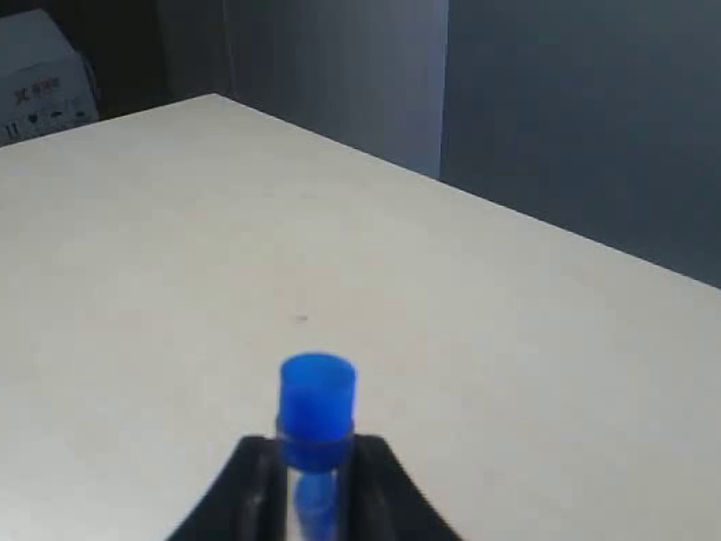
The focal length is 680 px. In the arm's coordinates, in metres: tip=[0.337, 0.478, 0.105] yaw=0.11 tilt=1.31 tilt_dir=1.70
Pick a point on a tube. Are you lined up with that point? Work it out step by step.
Tube: pixel (315, 400)
Where the gripper would land if lowered straight down: below the image
Error right in the image ~ 0.001 m
Error up in the image ~ -0.005 m, ignoring height (the point only appears above the landing spot because of the viewpoint)
Image right, in the arm's axes = (cos(yaw), sin(yaw)) = (cos(0.11), sin(0.11)) = (0.994, 0.110)
Image up, in the arm's axes = (-sin(yaw), cos(yaw)) = (-0.110, 0.994)
Move = error right * image right + error up * image up = 0.001 * (0.994, 0.110) + (-0.005) * (-0.110, 0.994) = (0.002, -0.005) m
Goal = tip + move = (0.337, 0.478) + (0.002, -0.005) = (0.339, 0.473) m
Length of the move = sqrt(0.002**2 + (-0.005)**2) = 0.005 m
Lined up (within 0.02 m)? 0.005 < 0.02, so yes
